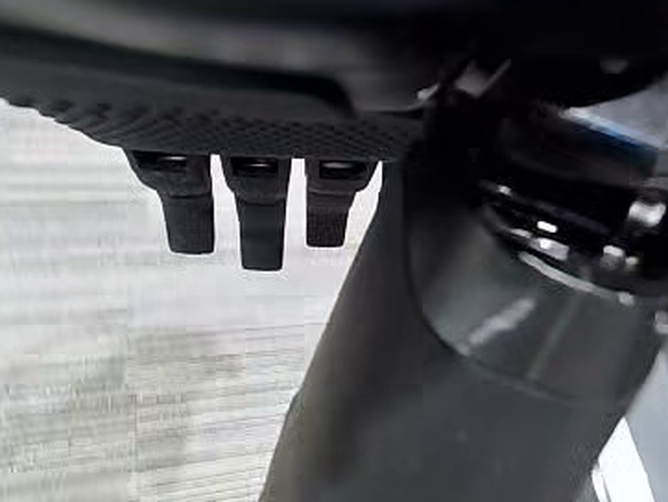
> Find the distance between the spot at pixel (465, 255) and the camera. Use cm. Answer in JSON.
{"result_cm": 7}
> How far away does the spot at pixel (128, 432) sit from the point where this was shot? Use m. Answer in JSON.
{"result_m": 0.56}
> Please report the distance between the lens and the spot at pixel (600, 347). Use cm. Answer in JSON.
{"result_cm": 7}
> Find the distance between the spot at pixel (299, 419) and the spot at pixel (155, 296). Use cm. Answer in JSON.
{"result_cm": 55}
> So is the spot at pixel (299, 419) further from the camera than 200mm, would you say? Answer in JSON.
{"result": false}
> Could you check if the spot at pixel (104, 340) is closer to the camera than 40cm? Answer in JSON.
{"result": false}
